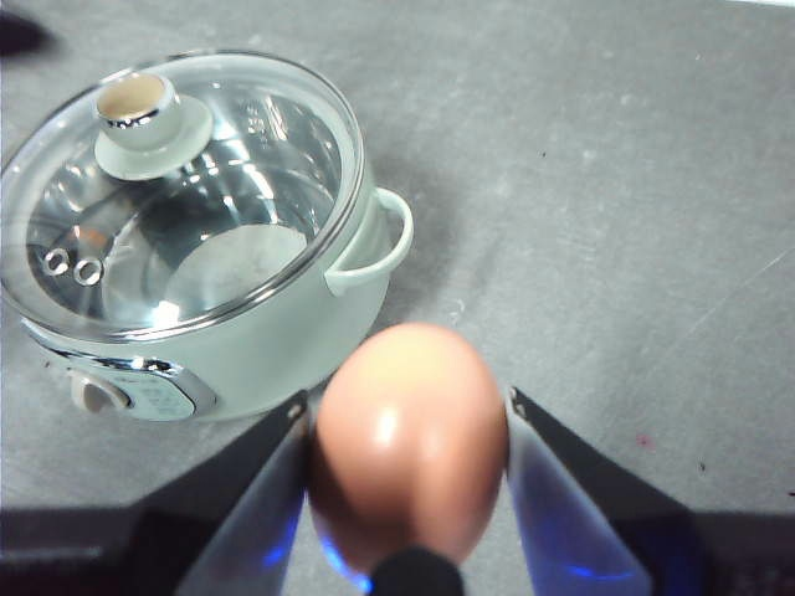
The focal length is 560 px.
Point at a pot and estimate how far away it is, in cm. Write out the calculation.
Position in the image: (267, 342)
Edges: (30, 336), (363, 143)
Size in pixels = sqrt((363 - 30)^2 + (336 - 143)^2) = 385 px
Actual size: about 22.5 cm
Distance = focal length * actual size / size in pixels = 560 * 22.5 / 385 = 32.7 cm
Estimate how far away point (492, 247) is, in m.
0.471
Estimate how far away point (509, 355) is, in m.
0.416
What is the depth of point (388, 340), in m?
0.120
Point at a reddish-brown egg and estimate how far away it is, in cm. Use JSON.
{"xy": [410, 440], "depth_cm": 10.1}
